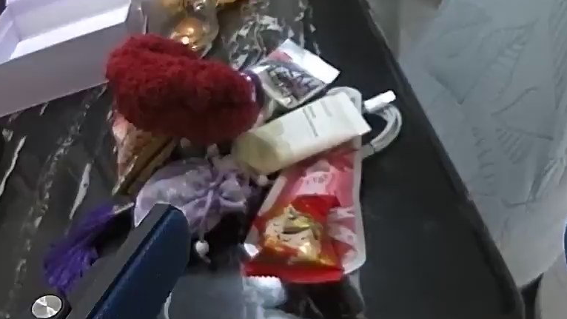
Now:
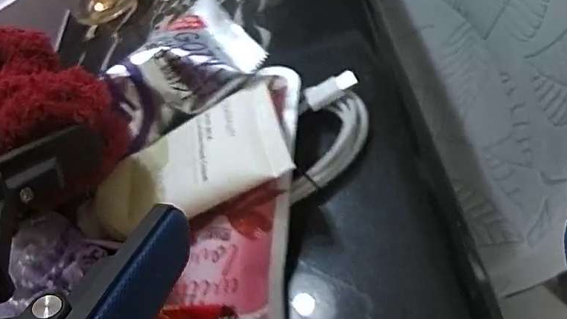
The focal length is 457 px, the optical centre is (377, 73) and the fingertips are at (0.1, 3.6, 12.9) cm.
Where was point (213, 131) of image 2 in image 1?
[315, 113]
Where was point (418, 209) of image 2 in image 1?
[435, 173]
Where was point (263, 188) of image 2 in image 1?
[346, 146]
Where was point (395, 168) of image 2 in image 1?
[418, 151]
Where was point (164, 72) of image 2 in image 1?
[273, 79]
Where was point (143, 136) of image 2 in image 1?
[255, 119]
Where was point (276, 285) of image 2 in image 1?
[356, 197]
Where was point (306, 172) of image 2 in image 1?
[369, 142]
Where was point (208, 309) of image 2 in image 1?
[326, 198]
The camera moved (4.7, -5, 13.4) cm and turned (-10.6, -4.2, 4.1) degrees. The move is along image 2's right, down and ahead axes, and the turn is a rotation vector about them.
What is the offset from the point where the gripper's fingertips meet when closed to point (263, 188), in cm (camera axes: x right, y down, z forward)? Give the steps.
Match in image 1: (346, 146)
Lens distortion: small
Corrected for the turn = (346, 146) rotated by (10.6, 4.2, -4.1) degrees = (382, 62)
Parallax in y = 62 - 188 = -126 px
Pixels from centre = 62 - 73 = -11 px
Depth = (focal length · move down - pixels from centre · move ahead) / parallax = (457 · (-5) - (-11) · 13.4) / (-126) = (-2285 - (-147.4)) / (-126) = -2137.6 / (-126) = 17.0 cm
Right of the camera ≈ -4.4 cm
Down from the camera ≈ 4.5 cm
Offset = (right, down, depth) - fingertips = (-4.4, 4.5, 17.0) - (0.1, 3.6, 12.9) = (-4.5, 0.9, 4.1) cm
Between the fingers? no
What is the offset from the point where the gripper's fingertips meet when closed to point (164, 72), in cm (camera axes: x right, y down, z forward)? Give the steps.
Match in image 1: (273, 79)
Lens distortion: too large to triangulate
Estimated depth ≈ 18.8 cm
Right of the camera ≈ -9.5 cm
Down from the camera ≈ 0.0 cm
Offset = (right, down, depth) - fingertips = (-9.5, 0.0, 18.8) - (0.1, 3.6, 12.9) = (-9.6, -3.6, 5.9) cm
Between the fingers? no
